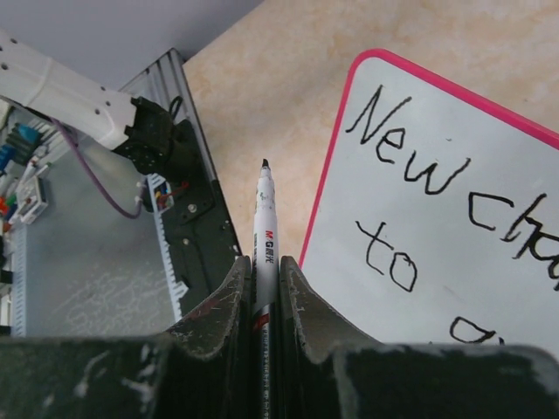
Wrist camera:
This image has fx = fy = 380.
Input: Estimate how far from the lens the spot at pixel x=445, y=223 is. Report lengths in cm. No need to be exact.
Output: ~26 cm.
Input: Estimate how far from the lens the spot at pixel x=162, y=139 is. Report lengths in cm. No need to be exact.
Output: ~54 cm.
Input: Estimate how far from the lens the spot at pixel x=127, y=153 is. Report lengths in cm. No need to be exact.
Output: ~53 cm.
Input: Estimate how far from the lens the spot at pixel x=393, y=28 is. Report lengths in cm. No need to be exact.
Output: ~55 cm.
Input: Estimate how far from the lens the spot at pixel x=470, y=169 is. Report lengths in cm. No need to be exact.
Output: ~24 cm.
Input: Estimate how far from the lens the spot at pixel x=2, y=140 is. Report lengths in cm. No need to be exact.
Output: ~102 cm.
